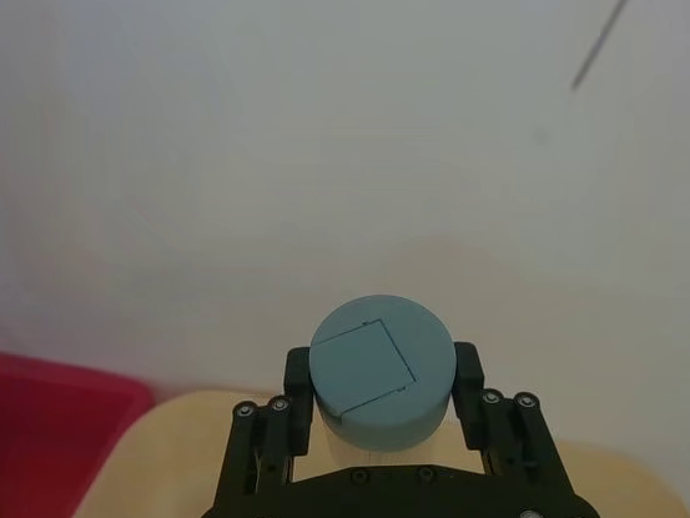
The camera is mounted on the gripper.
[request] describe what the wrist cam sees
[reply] A black two-finger gripper holds a round blue-grey object with a square outline on top, with a pale wooden-looking surface below, a red object at lower left and a whitish background.
[request] which is nearer, the grey-blue lid at <379, 375> or the surface at <464, 285>
[reply] the grey-blue lid at <379, 375>
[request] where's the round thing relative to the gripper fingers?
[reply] The round blue-grey object is held between the two black gripper fingers.
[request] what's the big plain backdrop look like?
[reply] plain whitish surface
